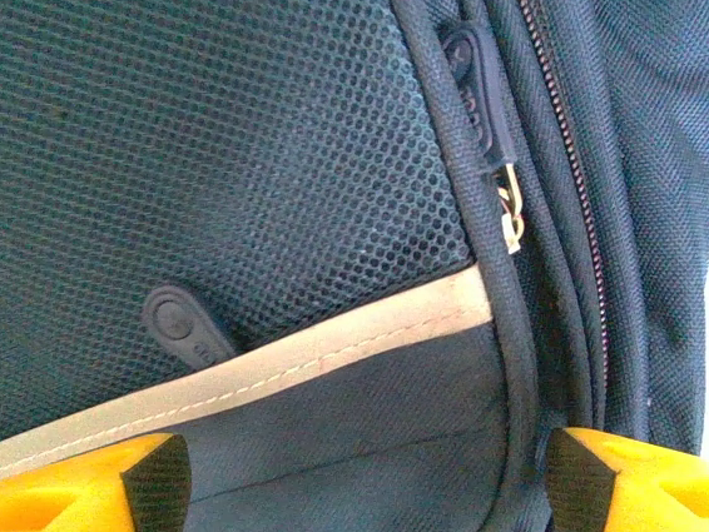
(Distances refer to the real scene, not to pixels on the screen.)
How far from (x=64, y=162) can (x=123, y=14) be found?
0.093 ft

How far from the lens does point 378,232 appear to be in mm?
85

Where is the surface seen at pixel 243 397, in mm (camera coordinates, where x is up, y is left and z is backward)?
(-26, 22, -95)

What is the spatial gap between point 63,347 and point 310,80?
0.236 ft

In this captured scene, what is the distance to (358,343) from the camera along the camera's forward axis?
0.291ft

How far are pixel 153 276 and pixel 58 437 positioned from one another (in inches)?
1.67

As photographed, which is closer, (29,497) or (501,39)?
(29,497)

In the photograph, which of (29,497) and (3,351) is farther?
(3,351)

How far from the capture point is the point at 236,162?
0.289ft

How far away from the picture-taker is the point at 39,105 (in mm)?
86

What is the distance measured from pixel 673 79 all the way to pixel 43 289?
0.440ft

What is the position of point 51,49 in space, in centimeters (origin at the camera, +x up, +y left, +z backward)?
(3.7, 5.2, -8.4)

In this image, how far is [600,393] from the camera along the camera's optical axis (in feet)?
0.331

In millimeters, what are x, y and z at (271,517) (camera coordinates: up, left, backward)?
(-55, 18, -105)

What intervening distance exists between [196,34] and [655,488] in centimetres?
10.0

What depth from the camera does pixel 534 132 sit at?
0.308 feet

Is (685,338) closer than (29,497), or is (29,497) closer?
(29,497)

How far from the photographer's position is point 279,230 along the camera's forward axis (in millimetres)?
90

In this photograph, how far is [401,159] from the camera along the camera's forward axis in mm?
82

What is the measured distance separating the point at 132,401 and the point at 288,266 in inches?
1.73

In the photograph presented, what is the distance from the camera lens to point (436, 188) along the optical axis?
0.082 meters
